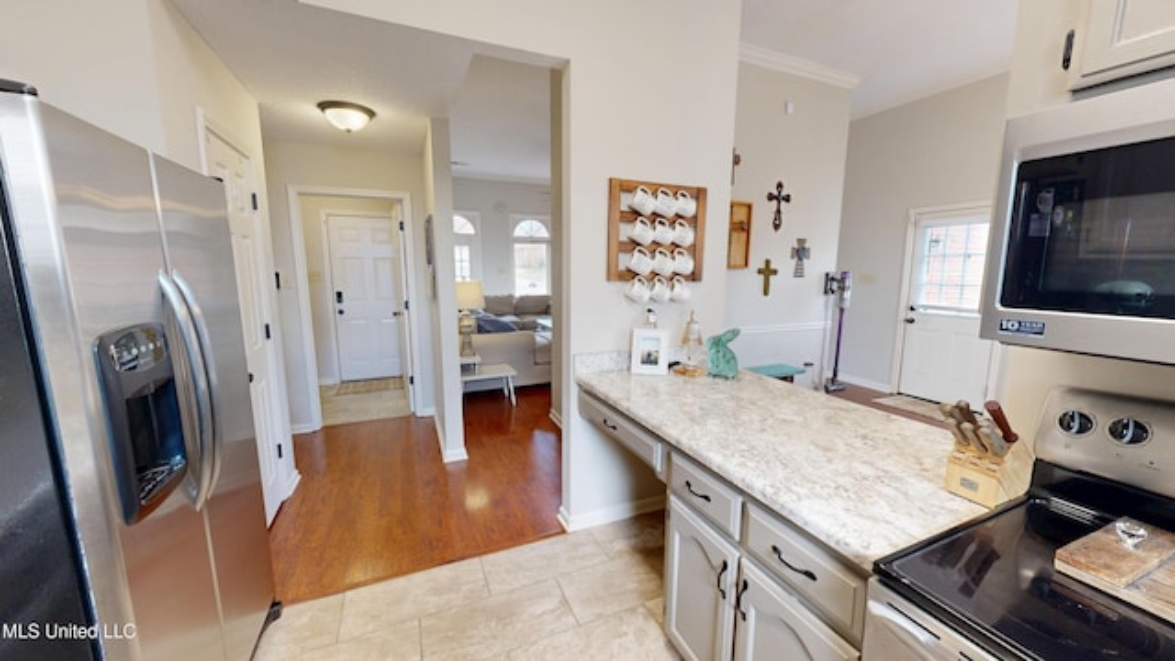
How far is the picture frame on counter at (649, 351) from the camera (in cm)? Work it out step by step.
Edges: (649, 328), (649, 374)
True size ≈ 23.8 cm
Size in the image = 374 - 328 = 46 px
Focal length ≈ 440 px
Distance = focal length × true size / size in the image = 440 × 23.8 / 46 = 227.7 cm
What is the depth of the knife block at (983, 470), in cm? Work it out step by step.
Edges: (944, 475), (1031, 475)
True size ≈ 19.5 cm
Size in the image = 1031 - 944 = 87 px
Distance = focal length × true size / size in the image = 440 × 19.5 / 87 = 98.6 cm
